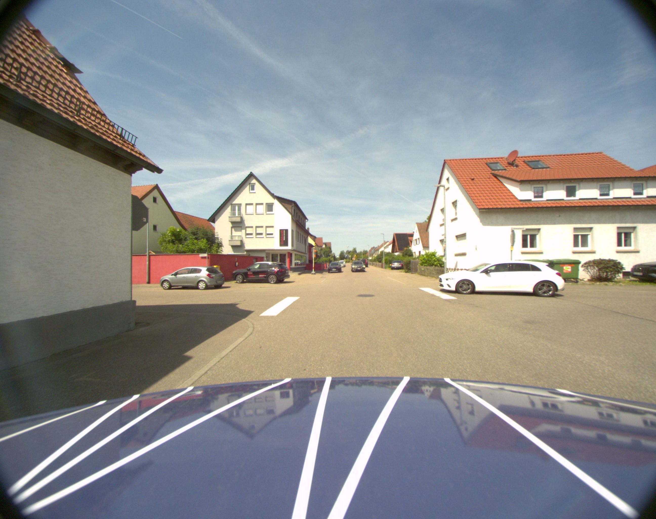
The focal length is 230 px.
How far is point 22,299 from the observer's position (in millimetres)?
3398

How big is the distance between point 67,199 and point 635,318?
43.6 feet

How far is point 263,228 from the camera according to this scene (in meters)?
27.7

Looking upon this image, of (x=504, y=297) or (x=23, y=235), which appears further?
(x=504, y=297)

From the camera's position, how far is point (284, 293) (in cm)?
1208

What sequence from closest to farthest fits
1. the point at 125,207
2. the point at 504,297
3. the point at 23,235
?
1. the point at 23,235
2. the point at 125,207
3. the point at 504,297

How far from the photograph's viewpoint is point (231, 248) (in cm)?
2773

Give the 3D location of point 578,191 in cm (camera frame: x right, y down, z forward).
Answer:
(1513, -424, 1396)

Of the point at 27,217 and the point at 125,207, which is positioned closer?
the point at 27,217

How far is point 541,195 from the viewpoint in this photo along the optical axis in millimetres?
14236

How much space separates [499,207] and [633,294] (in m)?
6.78

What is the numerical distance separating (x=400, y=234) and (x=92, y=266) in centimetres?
6822

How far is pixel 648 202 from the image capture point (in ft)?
43.8

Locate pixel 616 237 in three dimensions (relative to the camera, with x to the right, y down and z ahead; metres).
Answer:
(20.19, -1.74, 16.17)

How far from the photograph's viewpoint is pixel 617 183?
13.7 metres

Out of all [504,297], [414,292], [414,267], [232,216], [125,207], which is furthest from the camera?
[232,216]

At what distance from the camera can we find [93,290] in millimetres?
4405

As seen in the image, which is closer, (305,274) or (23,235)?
(23,235)

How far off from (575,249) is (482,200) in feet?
21.8

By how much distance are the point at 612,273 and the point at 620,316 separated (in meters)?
8.54

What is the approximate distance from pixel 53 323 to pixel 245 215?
25.4 metres

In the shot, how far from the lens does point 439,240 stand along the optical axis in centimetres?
2086

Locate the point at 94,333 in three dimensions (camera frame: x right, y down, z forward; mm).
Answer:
(-4408, 1340, 4324)
